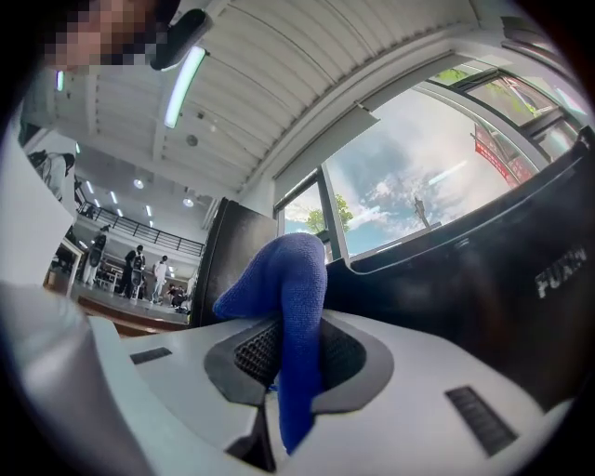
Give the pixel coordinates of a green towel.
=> no green towel visible
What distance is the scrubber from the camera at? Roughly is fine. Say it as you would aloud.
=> scrubber not found
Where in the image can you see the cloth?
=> x=295, y=280
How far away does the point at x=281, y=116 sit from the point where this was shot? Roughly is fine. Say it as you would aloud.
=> one hundred seventy-three centimetres
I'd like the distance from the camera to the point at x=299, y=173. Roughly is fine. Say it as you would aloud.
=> one hundred eighty centimetres
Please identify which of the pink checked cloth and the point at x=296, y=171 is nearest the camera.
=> not in the image
